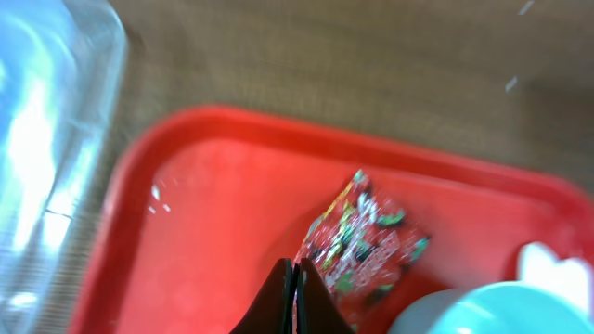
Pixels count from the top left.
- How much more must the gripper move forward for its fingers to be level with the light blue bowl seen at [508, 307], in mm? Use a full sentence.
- The light blue bowl seen at [508, 307] lies ahead of the gripper tips, along the gripper axis, by 32 millimeters.
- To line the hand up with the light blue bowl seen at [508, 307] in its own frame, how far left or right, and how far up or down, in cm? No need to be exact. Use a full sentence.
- The sideways and vertical offset from the gripper's axis to the light blue bowl seen at [508, 307] is 11 centimeters right and 6 centimeters down.
